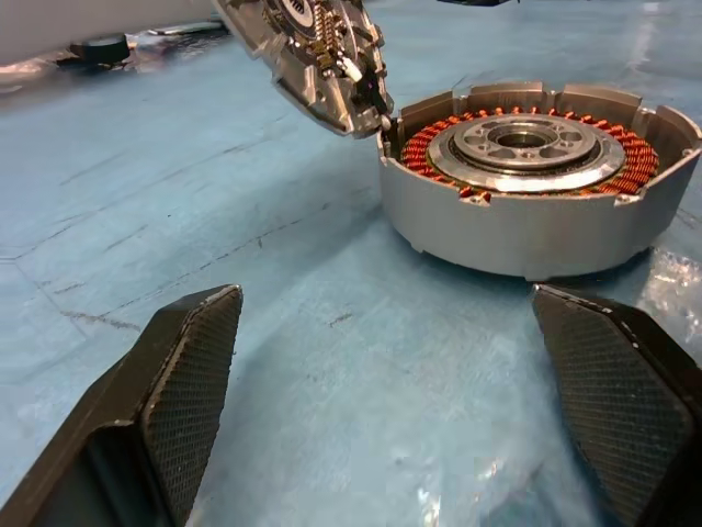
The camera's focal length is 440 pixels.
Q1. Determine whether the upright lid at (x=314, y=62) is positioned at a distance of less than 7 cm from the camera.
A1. No

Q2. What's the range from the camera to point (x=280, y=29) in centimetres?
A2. 12.0 cm from the camera.

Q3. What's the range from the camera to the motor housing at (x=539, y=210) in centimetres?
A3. 10.3 cm, roughly.

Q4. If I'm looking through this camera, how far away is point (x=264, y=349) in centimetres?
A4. Point (x=264, y=349) sits about 12.0 cm away.

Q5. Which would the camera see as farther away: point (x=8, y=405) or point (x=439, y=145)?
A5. My answer is point (x=439, y=145).

